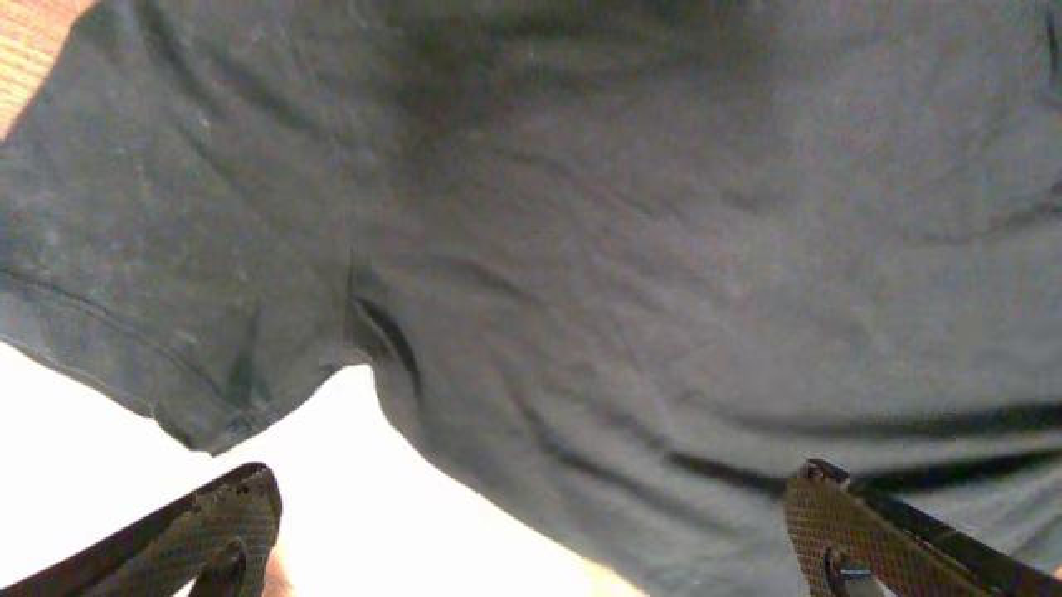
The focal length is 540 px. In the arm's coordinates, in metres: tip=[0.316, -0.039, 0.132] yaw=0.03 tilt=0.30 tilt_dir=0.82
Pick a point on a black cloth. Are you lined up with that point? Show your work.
Black cloth: at (661, 226)
Going straight down, the gripper lands at: (461, 299)
Offset right in the picture ≈ 0.090 m
Offset up in the picture ≈ 0.030 m
Picture right, in the arm's axes = (cos(yaw), sin(yaw)) = (cos(0.03), sin(0.03)) = (1.000, 0.030)
Picture up, in the arm's axes = (-sin(yaw), cos(yaw)) = (-0.030, 1.000)
Move = offset right · picture right + offset up · picture up = 0.090 · (1.000, 0.030) + 0.030 · (-0.030, 1.000) = (0.089, 0.033) m
Target = tip + move = (0.316, -0.039) + (0.089, 0.033) = (0.405, -0.006) m
Distance to move = √(0.089² + 0.033²) = 0.095 m
Lined up (within 0.02 m)? 0.095 ≥ 0.02, so no
